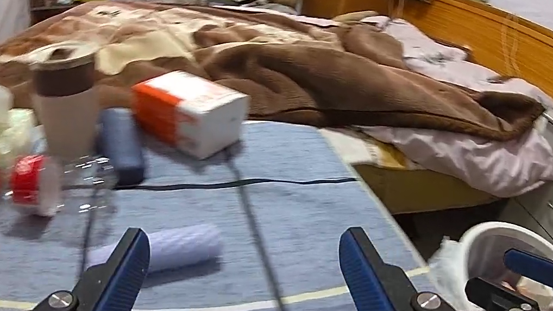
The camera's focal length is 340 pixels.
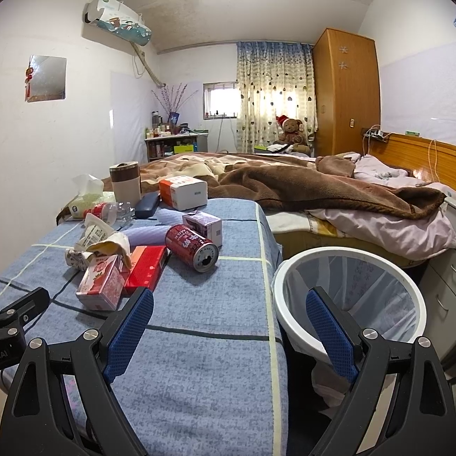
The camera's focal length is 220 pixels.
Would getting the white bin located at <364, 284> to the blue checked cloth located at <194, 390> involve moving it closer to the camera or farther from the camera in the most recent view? closer
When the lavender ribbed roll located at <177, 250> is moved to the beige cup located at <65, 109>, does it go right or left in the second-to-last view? left
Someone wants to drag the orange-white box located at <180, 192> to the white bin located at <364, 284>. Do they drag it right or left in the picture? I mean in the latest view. right
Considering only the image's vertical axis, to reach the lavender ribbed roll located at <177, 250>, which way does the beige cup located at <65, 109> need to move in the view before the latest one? down
